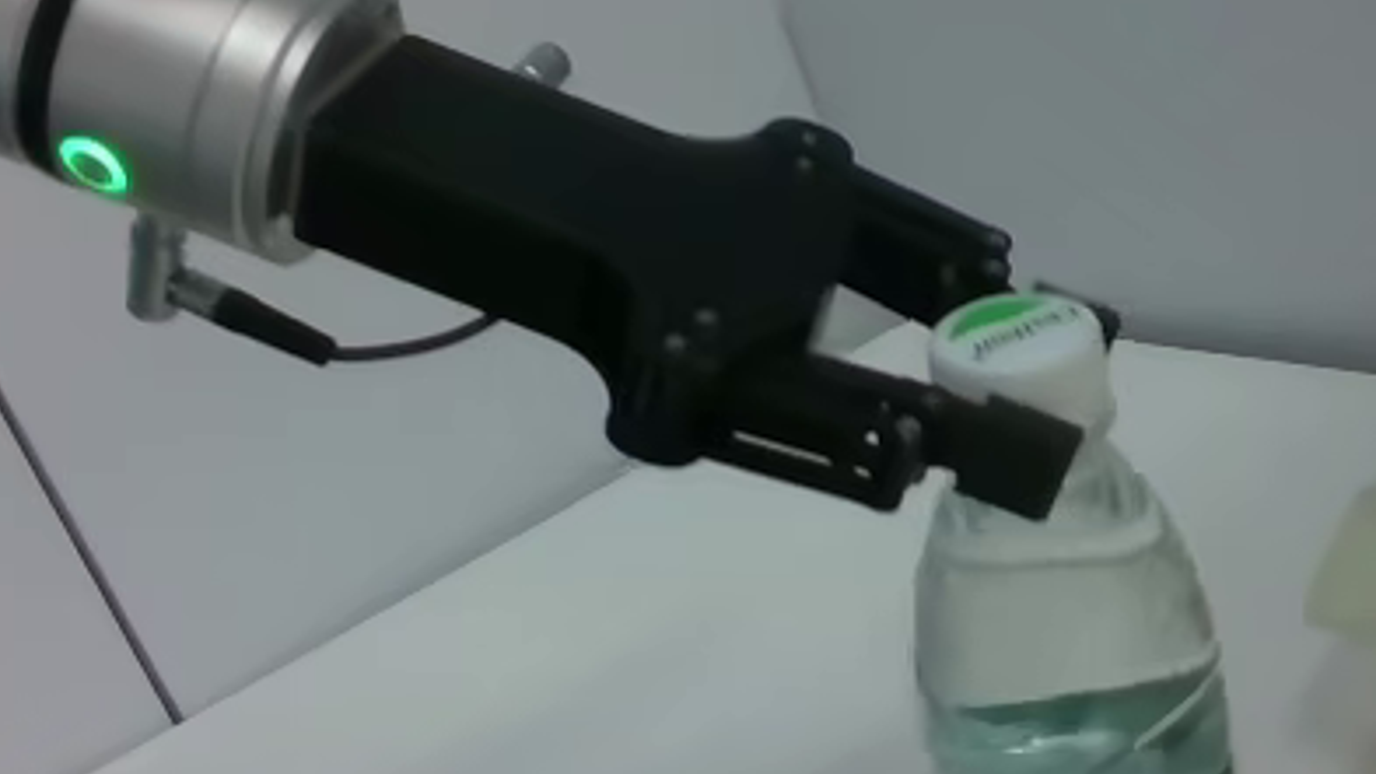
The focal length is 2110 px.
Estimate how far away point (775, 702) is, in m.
0.709
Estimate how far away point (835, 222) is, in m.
0.395
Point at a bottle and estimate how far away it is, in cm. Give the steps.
Pixel: (1066, 646)
Edges: (930, 736), (1224, 694)
Apparent span = √((1224 - 930)² + (736 - 694)²) = 297 px
True span ≈ 5.9 cm
Depth = focal length × true span / apparent span = 2110 × 5.9 / 297 = 41.9 cm
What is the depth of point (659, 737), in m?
0.719
